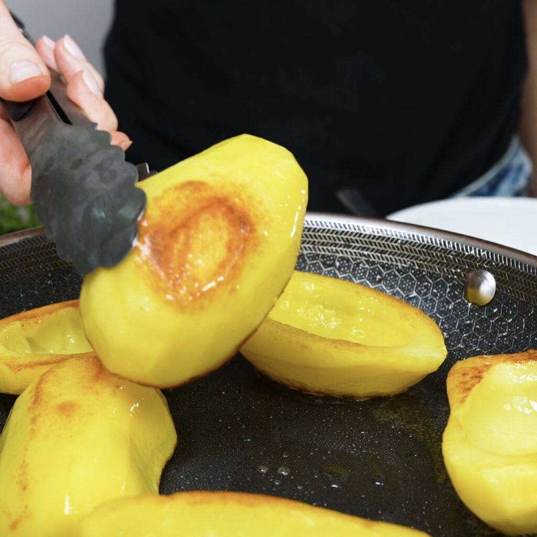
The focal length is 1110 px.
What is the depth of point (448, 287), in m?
0.50
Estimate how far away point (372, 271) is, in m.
0.52
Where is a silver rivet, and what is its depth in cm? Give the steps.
Location: (480, 287)
Endpoints: (477, 305), (482, 270)
Apparent span = √((482 − 477)² + (305 − 270)²) = 35 px
Real span ≈ 1.6 cm
Distance from the camera = focal length × real span ÷ apparent span = 1110 × 1.6 ÷ 35 = 50.7 cm
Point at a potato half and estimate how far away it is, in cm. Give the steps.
Location: (200, 264)
Endpoints: (118, 373), (284, 150)
Apparent span = √((284 − 118)² + (373 − 150)²) = 278 px
Real span ≈ 9.2 cm
Distance from the camera = focal length × real span ÷ apparent span = 1110 × 9.2 ÷ 278 = 36.7 cm
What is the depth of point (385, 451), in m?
0.42
